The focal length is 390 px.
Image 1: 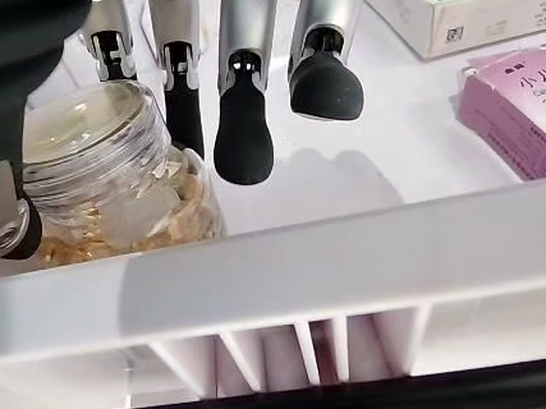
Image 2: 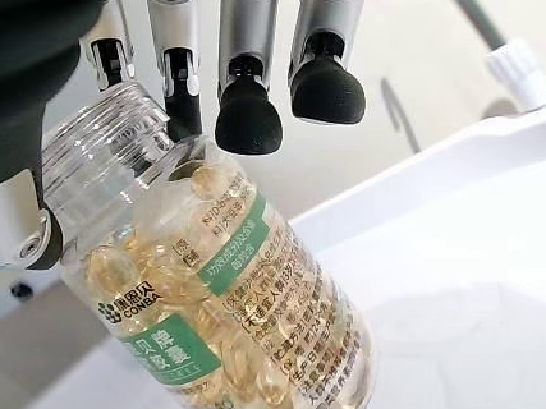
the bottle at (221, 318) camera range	0.079 meters
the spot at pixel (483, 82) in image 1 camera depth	0.193 meters
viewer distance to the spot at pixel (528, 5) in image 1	0.237 meters
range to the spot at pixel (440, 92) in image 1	0.232 meters
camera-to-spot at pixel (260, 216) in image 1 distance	0.203 meters
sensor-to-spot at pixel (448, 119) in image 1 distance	0.219 meters
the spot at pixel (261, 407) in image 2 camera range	0.084 meters
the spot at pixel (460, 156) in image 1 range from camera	0.205 meters
